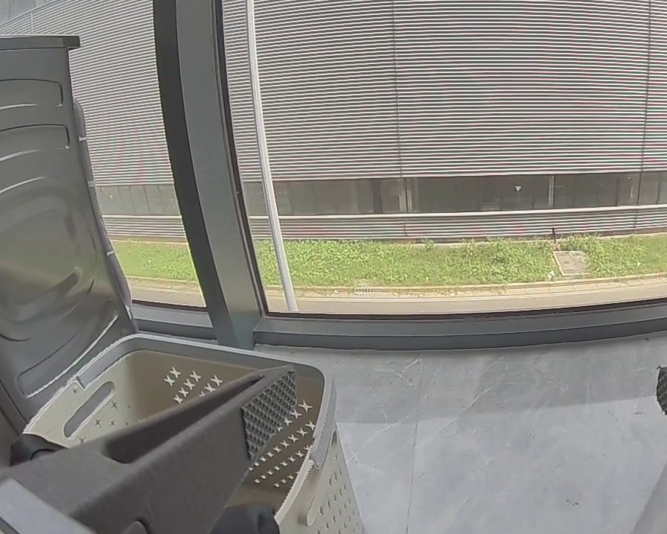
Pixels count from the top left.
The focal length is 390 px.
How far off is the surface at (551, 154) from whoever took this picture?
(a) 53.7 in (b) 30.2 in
b
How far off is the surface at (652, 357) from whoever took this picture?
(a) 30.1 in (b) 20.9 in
a
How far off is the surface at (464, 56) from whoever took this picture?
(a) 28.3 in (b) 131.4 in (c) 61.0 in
a
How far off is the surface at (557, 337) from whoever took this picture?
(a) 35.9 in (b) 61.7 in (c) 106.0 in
a
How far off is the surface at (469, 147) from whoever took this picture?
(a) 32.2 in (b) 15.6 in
a
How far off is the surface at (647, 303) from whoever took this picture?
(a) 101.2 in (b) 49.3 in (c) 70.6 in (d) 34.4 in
d
